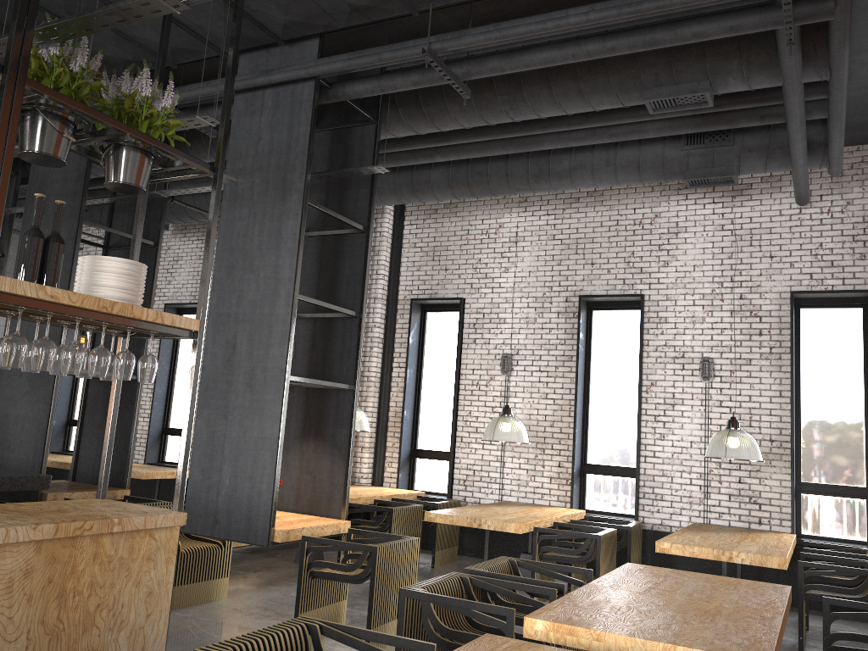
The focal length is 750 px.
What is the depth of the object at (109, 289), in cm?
387.9
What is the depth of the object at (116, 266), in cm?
389.6
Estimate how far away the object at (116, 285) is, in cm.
388.1
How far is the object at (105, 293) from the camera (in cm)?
387.2
